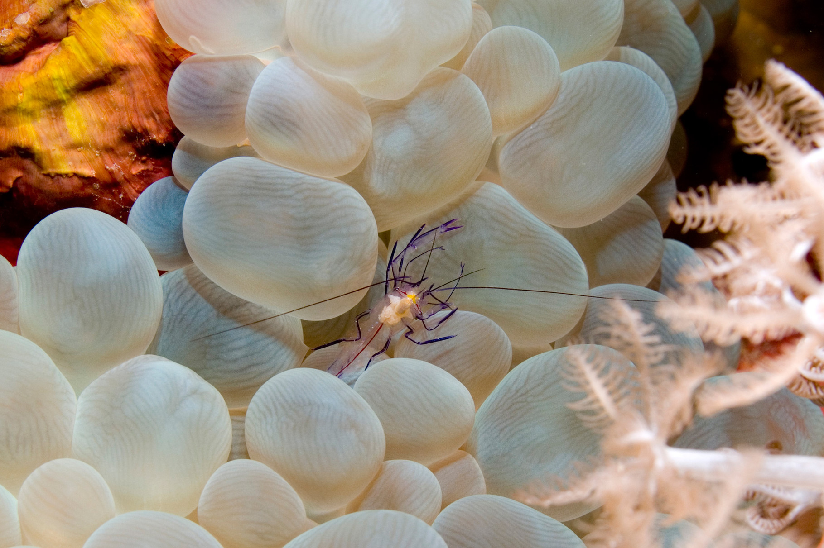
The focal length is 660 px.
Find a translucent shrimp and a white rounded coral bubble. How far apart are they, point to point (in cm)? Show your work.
Translucent shrimp: at (403, 304), depth ~ 9.6 cm
White rounded coral bubble: at (506, 266), depth ~ 8.3 cm
Difference in the image plane ~ 1.4 cm
Depth difference = 9.6 - 8.3 = 1.3 cm
Distance = sqrt(difference in the image plane**2 + depth difference**2) = sqrt(1.4**2 + 1.3**2) = 1.9 cm
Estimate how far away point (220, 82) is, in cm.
7.8
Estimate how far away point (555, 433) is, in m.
0.07
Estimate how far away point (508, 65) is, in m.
0.08
